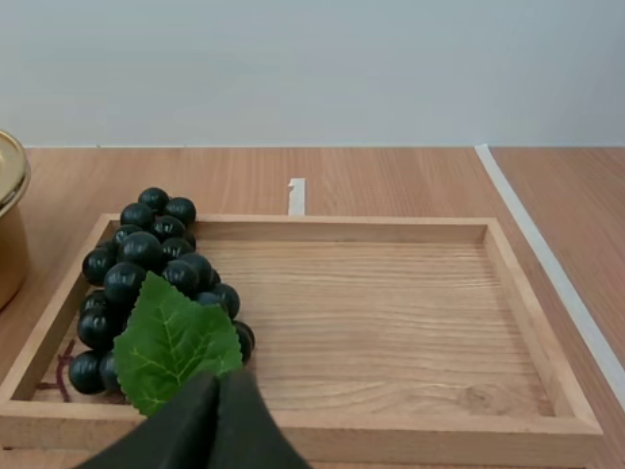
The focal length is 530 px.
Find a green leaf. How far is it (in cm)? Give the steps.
Pixel: (173, 339)
Opposite edges: (115, 362), (218, 307)
Apparent size = √((218 - 115)² + (362 - 307)²) = 117 px
Real size ≈ 4.8 cm
Depth = focal length × real size / apparent size = 530 × 4.8 / 117 = 21.7 cm
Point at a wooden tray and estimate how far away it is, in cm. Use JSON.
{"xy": [407, 348], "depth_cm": 27.2}
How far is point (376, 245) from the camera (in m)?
0.341
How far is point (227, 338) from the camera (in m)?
0.228
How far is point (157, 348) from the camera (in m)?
0.217
